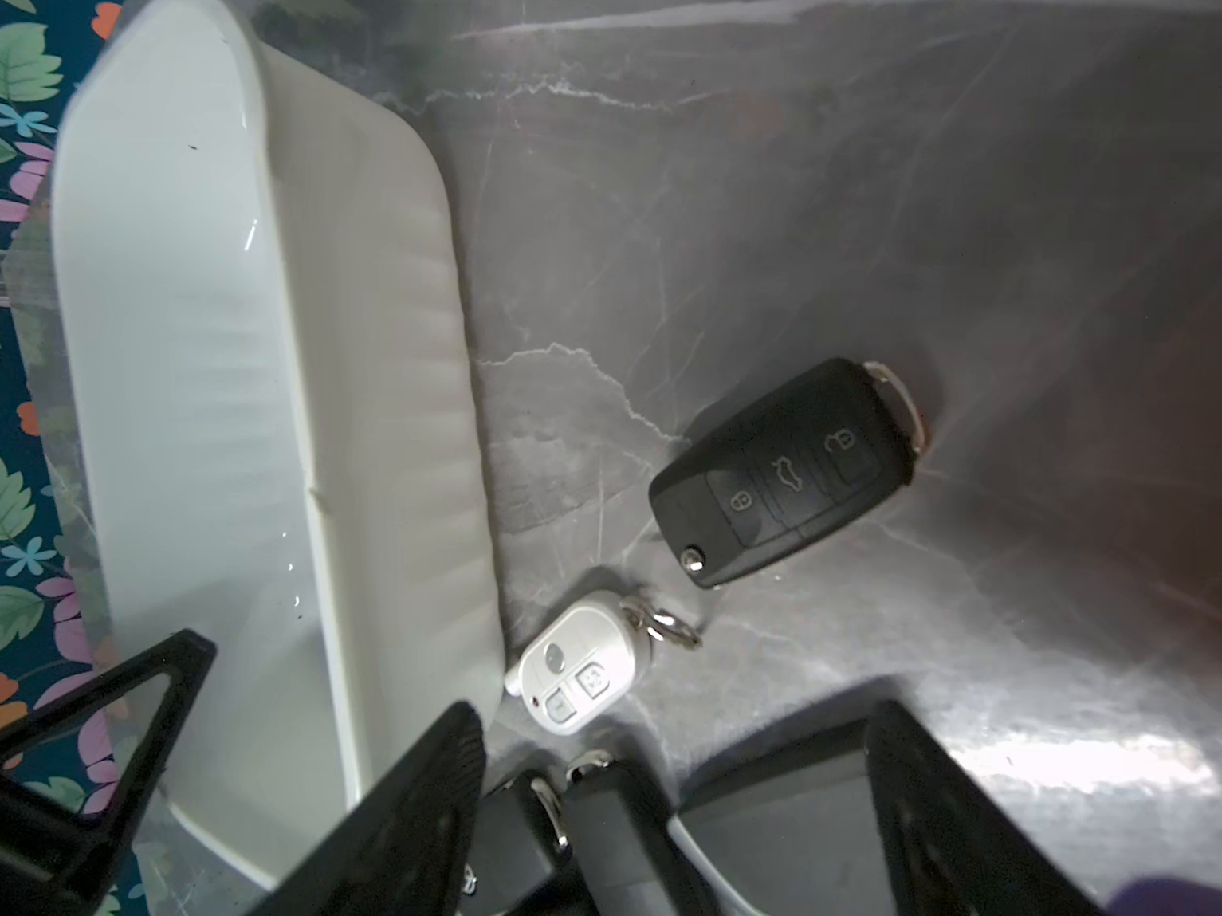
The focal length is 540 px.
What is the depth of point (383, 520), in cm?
14.6
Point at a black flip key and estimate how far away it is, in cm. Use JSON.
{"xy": [786, 473], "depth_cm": 12.5}
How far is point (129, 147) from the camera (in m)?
0.19
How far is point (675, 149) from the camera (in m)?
0.15
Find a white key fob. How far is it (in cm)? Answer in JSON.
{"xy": [581, 665], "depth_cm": 16.5}
